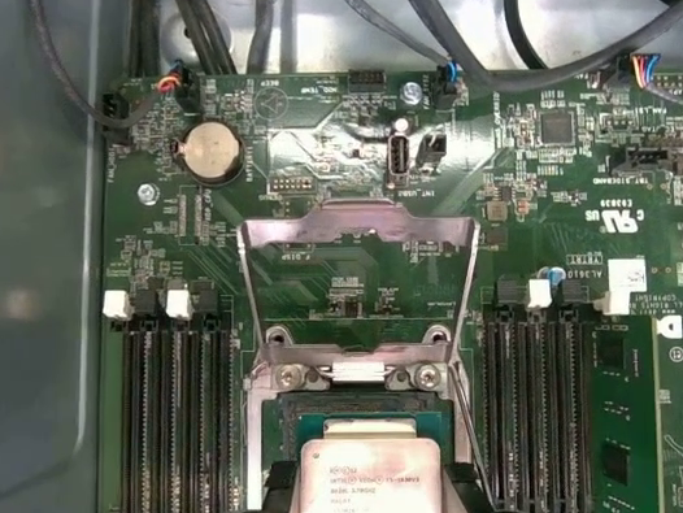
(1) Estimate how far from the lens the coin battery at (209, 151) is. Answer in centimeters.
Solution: 18.0 cm
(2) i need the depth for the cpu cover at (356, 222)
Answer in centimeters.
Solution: 18.6 cm
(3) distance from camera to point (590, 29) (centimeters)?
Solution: 20.4 cm
